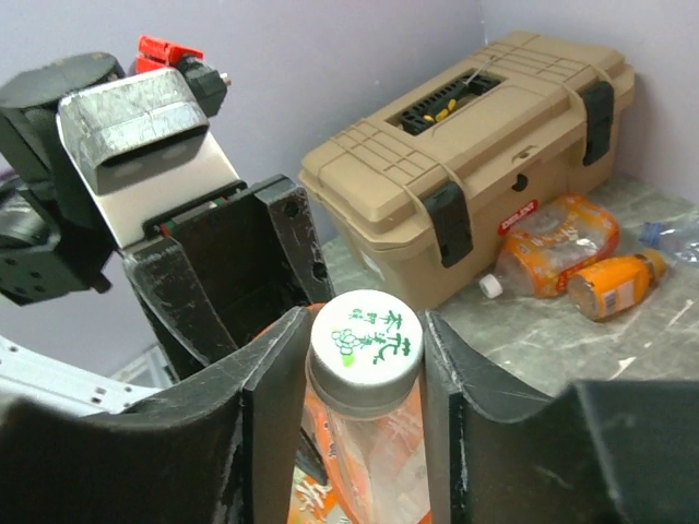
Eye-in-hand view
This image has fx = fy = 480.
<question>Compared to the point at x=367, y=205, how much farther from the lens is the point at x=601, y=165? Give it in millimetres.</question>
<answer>146</answer>
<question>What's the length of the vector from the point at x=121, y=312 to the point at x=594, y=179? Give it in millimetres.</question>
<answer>773</answer>
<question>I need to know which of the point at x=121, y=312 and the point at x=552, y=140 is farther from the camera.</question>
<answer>point at x=121, y=312</answer>
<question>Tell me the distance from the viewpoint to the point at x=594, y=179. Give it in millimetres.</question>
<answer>711</answer>
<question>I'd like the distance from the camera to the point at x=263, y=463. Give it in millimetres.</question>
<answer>92</answer>
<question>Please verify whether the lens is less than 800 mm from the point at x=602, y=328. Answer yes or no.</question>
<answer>yes</answer>
